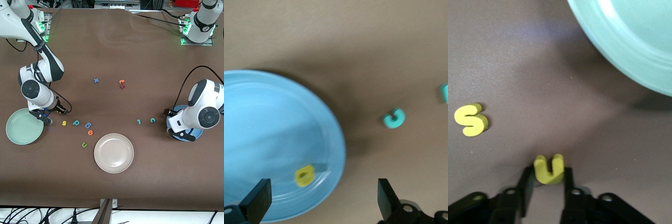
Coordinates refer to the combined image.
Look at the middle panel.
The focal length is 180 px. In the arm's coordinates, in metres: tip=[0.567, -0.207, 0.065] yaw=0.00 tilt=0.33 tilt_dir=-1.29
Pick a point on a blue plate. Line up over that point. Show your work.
Blue plate: pixel (242, 122)
Where the gripper would land: (323, 145)
Offset right in the image ≈ -0.090 m
Offset up in the image ≈ 0.034 m
Image right, in the arm's axes = (cos(yaw), sin(yaw)) = (cos(0.00), sin(0.00)) = (1.000, 0.000)
Image up, in the arm's axes = (-sin(yaw), cos(yaw)) = (0.000, 1.000)
Move = offset right * image right + offset up * image up = -0.090 * (1.000, 0.000) + 0.034 * (0.000, 1.000) = (-0.090, 0.034) m
New position = tip + move = (0.567, -0.207) + (-0.090, 0.034) = (0.477, -0.173) m
Distance to move = sqrt((-0.090)^2 + 0.034^2) = 0.096 m
Lined up to begin with (within 0.02 m)? 0.096 >= 0.02, so no
